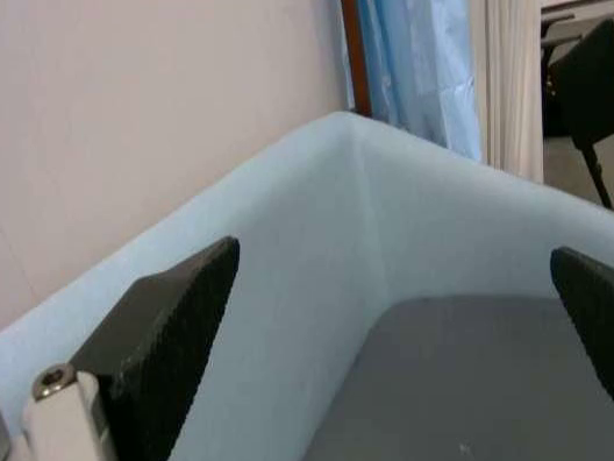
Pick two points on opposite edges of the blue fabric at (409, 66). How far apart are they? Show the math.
Real size ≈ 25.7 cm
Edges: (368, 71), (471, 61)
Apparent size = sqrt((471 - 368)^2 + (71 - 61)^2) = 103 px
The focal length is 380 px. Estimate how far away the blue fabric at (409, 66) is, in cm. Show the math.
Distance from the camera = focal length * real size / apparent size = 380 * 25.7 / 103 = 94.8 cm
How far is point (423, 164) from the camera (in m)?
0.804
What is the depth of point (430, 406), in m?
0.677
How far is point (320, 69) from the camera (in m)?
0.964
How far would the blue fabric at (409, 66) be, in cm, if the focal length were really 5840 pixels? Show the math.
Distance from the camera = focal length * real size / apparent size = 5840 * 25.7 / 103 = 1457.2 cm
